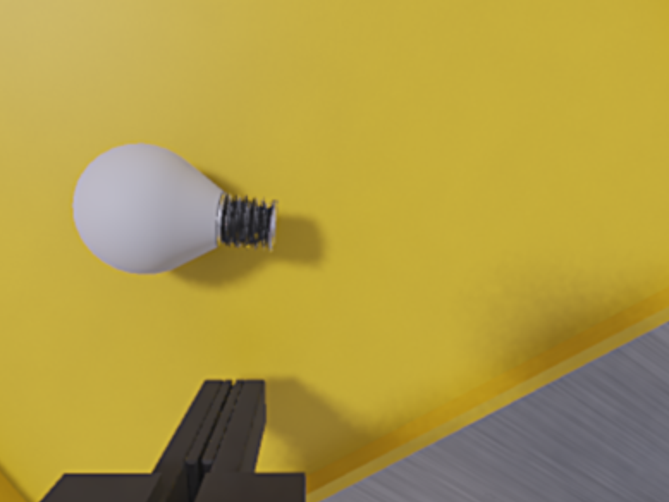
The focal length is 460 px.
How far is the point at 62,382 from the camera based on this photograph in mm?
117

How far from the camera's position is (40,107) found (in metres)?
0.105

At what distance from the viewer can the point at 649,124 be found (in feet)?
0.387

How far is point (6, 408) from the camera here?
0.117m

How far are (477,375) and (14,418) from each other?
0.125 meters

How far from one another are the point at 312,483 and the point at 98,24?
125 millimetres

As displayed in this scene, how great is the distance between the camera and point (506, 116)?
11.5 centimetres

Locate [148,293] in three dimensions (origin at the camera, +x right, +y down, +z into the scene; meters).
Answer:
(-0.047, 0.011, 0.115)

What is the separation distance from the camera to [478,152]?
0.379ft

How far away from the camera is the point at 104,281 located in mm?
113

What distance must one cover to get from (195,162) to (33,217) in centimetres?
4.1

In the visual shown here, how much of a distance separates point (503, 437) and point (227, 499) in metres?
0.099

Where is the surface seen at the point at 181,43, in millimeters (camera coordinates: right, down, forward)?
(-34, -46, 105)

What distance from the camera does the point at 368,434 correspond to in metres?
0.128
